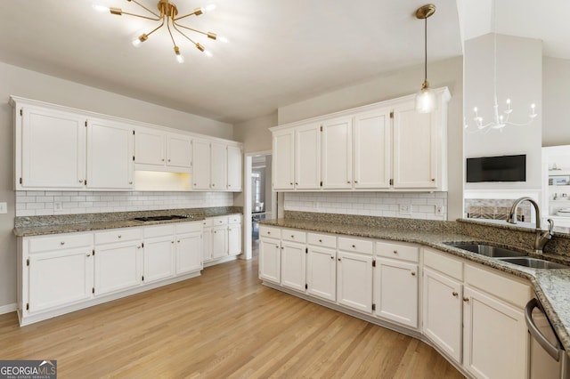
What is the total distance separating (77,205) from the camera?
3359mm

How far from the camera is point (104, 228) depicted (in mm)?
3037

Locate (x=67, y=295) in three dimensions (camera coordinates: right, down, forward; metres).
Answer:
(-2.42, 1.18, 2.78)

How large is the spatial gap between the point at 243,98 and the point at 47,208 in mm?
2971

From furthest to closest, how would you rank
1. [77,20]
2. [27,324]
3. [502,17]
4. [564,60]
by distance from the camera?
[564,60], [502,17], [27,324], [77,20]

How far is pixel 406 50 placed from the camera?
2.61 m

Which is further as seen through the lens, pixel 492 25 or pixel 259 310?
pixel 492 25

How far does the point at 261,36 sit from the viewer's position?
235cm

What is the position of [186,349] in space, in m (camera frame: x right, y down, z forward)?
(-0.88, 1.42, 2.22)

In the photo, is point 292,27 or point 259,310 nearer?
point 292,27

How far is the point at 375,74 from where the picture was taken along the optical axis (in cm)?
313

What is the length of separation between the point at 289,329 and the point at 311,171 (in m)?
1.99

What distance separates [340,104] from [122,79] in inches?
116

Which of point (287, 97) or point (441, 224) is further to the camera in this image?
point (287, 97)

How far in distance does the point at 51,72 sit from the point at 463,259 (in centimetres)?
479

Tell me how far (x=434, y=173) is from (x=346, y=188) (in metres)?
0.98

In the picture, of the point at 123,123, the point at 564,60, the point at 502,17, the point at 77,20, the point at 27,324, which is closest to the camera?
the point at 77,20

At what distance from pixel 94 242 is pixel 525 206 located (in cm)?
795

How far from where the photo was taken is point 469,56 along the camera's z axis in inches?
229

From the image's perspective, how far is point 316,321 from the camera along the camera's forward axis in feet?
8.93

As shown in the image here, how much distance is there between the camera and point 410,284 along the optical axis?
2389mm

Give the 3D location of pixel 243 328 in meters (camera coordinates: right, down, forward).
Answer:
(-0.42, 1.43, 2.56)

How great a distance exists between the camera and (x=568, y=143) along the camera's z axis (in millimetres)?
5512
